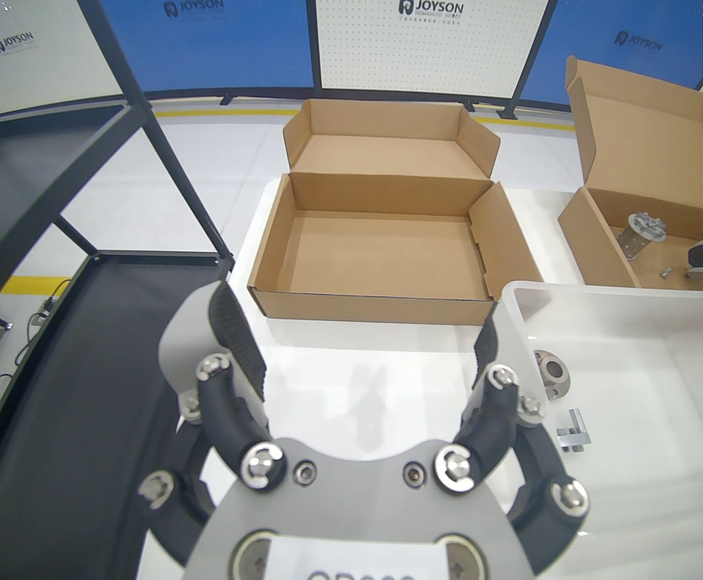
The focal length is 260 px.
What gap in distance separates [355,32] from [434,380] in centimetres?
178.9

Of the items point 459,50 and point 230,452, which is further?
point 459,50

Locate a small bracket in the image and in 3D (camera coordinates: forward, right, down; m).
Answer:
[573, 435], at (0.243, 0.221, 0.141)

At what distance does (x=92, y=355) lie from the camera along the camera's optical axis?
1.457 ft

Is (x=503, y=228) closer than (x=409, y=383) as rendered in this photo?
No

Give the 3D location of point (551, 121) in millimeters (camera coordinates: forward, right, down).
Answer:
(1861, 1524, -1286)

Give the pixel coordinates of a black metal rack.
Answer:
(82, 329)

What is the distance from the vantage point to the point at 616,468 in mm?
238

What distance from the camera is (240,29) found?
1265 mm

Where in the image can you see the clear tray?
(510,296)

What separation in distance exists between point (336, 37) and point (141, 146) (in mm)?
1274

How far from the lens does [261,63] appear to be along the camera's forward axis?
1.398 m

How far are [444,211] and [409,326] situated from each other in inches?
8.46

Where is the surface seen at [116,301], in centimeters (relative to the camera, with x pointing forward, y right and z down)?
(51.9, -47.7, 1.8)

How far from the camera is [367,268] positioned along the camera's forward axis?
0.366 meters

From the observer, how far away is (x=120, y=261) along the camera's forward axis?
0.587m

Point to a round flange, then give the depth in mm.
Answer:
[553, 374], 282 mm

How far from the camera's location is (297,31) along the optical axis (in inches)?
51.20

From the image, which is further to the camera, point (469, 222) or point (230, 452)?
point (469, 222)

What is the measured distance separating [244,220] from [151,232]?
41.8cm

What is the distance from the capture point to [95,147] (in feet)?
0.905
